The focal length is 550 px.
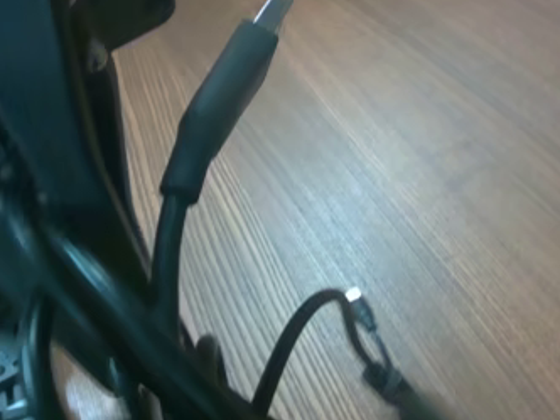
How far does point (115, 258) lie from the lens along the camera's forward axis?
8.6 centimetres

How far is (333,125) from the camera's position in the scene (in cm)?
59.5

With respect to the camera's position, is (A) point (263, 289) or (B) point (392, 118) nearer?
(A) point (263, 289)

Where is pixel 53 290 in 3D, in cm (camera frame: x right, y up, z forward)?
(-3.2, -1.1, 7.7)

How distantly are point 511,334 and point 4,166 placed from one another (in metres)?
0.423

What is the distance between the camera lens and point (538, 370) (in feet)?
1.319

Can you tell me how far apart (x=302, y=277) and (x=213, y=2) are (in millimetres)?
480

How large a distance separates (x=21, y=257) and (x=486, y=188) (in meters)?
0.487

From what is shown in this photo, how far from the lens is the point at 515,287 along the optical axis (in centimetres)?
44.4

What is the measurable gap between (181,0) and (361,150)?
0.417m

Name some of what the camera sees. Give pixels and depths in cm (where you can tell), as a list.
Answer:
- small plug (360, 309): 46.2 cm
- larger plug (267, 7)

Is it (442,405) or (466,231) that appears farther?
(466,231)

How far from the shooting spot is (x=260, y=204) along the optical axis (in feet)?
1.809

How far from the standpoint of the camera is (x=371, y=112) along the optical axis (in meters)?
0.595

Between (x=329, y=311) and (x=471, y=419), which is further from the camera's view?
(x=329, y=311)

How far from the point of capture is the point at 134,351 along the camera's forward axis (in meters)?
0.079

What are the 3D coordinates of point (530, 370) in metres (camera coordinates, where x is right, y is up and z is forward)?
(0.188, -0.120, 0.403)

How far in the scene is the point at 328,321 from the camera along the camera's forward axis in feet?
1.517
